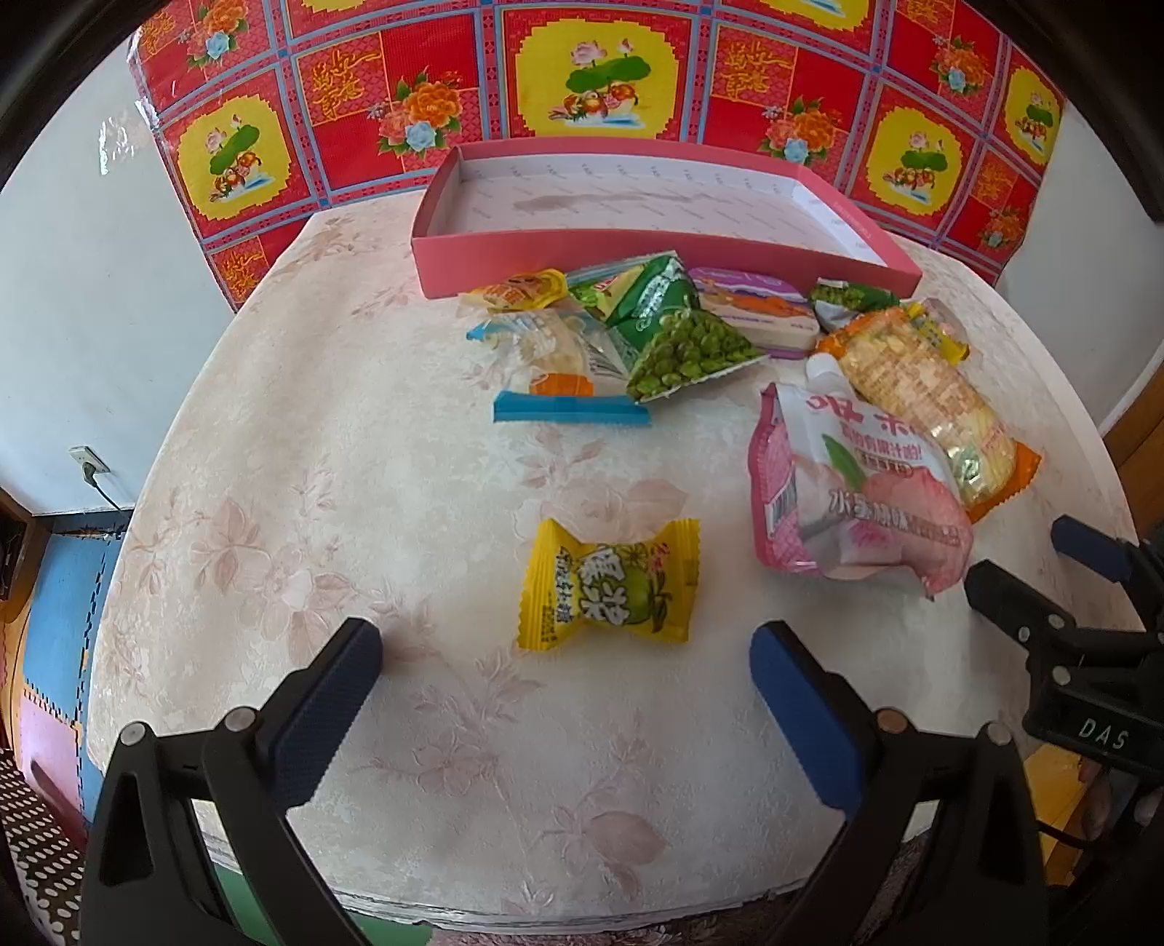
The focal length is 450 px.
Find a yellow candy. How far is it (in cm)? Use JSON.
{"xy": [636, 586], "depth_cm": 10.5}
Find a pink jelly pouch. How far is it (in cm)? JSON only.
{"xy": [855, 497], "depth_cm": 9.7}
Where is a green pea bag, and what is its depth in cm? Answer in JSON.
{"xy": [668, 343], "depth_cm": 13.4}
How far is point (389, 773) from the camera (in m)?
0.095
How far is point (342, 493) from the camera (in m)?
0.138
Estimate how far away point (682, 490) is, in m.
0.137
